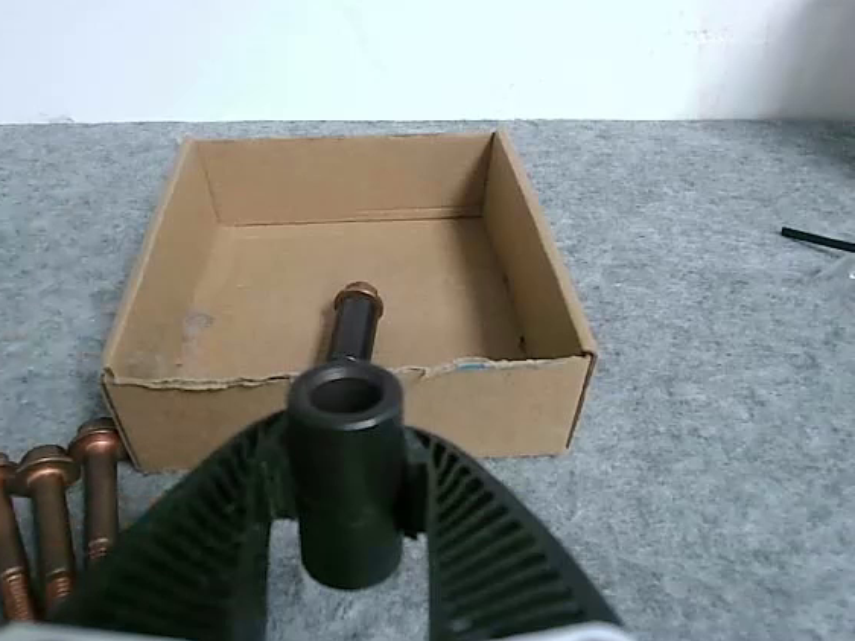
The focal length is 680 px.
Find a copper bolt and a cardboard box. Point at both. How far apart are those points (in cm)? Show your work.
Copper bolt: at (44, 471), depth ≈ 22.9 cm
Cardboard box: at (265, 226), depth ≈ 35.9 cm
Gap in the image plane ≈ 10.9 cm
Depth gap = 35.9 − 22.9 = 13.0 cm
Straight-line distance = √(gap in the image plane² + depth gap²) = √(10.9² + 13.0²) = 17.0 cm
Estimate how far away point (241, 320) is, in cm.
30.2
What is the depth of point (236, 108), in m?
0.451
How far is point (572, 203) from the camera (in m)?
0.380
